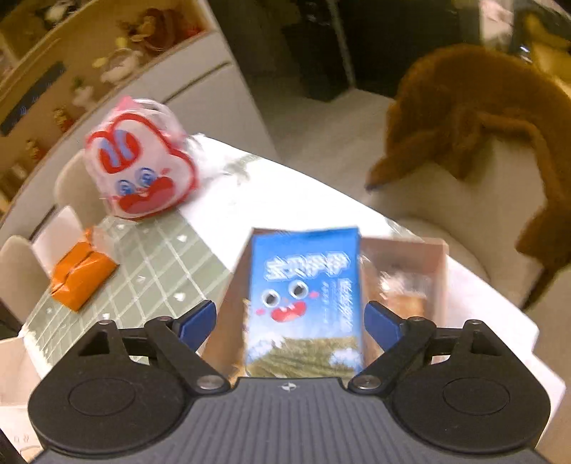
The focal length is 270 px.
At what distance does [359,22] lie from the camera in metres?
1.397

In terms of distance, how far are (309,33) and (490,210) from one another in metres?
1.926

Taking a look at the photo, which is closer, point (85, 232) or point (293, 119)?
point (85, 232)

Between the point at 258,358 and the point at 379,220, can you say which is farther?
the point at 379,220

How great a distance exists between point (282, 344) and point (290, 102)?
2.411 metres

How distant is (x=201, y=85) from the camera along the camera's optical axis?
1083 mm

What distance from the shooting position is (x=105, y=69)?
2.853 ft

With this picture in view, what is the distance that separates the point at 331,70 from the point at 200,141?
6.081 ft

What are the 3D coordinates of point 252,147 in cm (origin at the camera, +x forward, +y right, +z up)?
(146.7, -20.8, 54.5)

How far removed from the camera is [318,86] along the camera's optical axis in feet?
6.455

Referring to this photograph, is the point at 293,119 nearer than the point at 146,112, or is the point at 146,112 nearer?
the point at 146,112

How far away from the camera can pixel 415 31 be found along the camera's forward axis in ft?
3.746

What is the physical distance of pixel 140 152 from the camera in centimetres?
36.9

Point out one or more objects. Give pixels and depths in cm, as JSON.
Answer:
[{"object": "brown furry throw", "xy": [474, 118], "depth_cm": 36.0}, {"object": "box", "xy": [403, 278], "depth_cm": 23.1}, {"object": "blue packet", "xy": [303, 303], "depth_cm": 19.0}]

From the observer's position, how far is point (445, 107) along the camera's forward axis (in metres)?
0.409

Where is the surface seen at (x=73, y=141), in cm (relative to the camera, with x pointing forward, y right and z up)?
(83.7, -96.6, 44.9)

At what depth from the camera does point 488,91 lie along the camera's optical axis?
322 millimetres

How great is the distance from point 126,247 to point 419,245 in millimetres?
489
